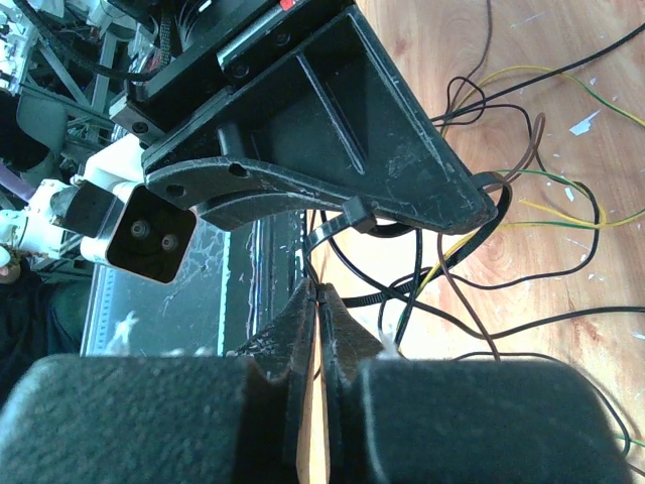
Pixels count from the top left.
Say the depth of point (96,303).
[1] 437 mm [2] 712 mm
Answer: [2] 712 mm
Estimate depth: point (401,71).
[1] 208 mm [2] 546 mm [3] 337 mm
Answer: [3] 337 mm
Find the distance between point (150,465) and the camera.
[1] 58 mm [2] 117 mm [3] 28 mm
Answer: [3] 28 mm
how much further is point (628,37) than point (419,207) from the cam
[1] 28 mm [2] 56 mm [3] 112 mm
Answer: [3] 112 mm
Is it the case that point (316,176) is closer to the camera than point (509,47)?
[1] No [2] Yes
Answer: [2] Yes
